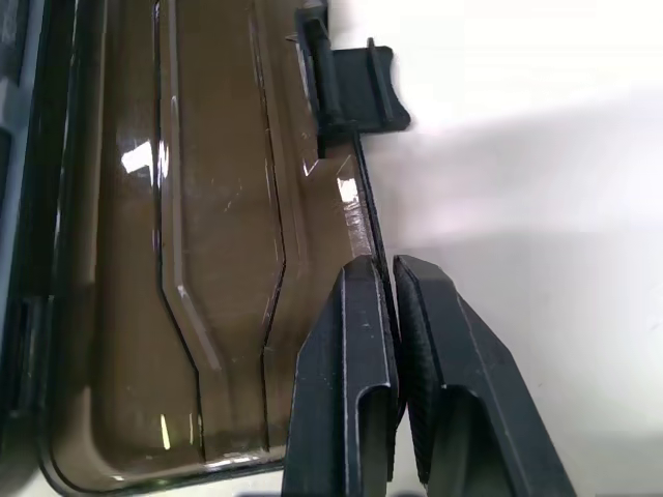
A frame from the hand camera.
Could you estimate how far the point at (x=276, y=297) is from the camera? 10.5 centimeters
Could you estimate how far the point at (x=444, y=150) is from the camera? 12.9 centimeters
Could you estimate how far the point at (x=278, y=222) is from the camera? 11.3 centimeters
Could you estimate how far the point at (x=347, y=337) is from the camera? 6.7 centimeters
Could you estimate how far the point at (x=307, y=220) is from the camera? 11.3 centimeters
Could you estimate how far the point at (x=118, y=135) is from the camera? 12.7 centimeters
